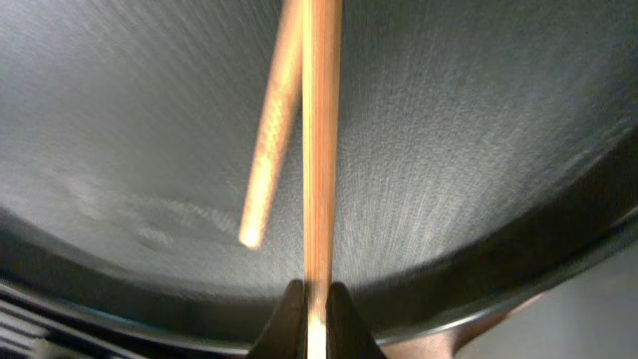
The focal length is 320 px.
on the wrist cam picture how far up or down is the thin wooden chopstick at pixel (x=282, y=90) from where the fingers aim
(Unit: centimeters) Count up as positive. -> +5.3
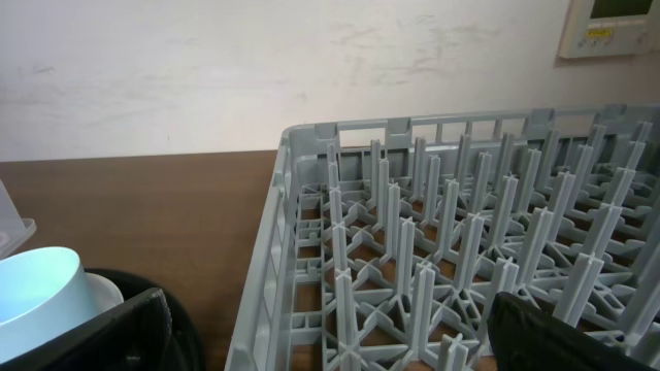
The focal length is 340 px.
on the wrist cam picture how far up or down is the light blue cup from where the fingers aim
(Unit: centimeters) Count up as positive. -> -9.0
